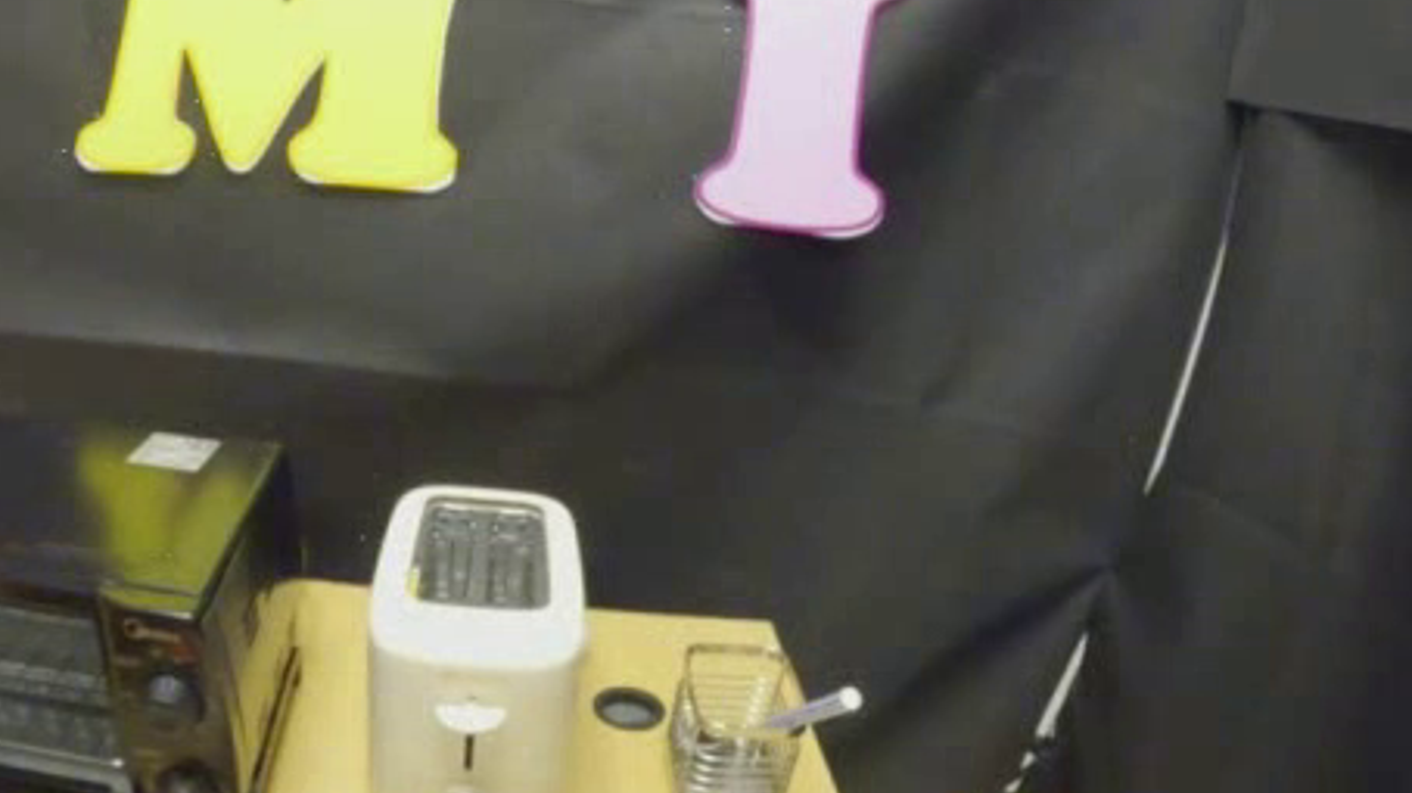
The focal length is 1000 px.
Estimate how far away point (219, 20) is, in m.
0.770
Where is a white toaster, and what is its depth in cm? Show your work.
Pixel: (477, 567)
Edges: (371, 659), (580, 659)
Apparent size = 580 - 371 = 209 px
True size: about 11.6 cm
Depth = focal length * true size / apparent size = 1000 * 11.6 / 209 = 55.5 cm
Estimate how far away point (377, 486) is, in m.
0.896
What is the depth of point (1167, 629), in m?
0.873
